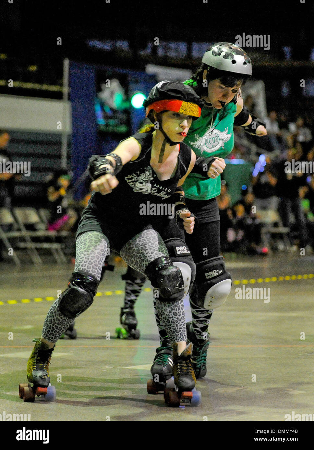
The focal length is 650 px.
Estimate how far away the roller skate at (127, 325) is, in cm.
438.7
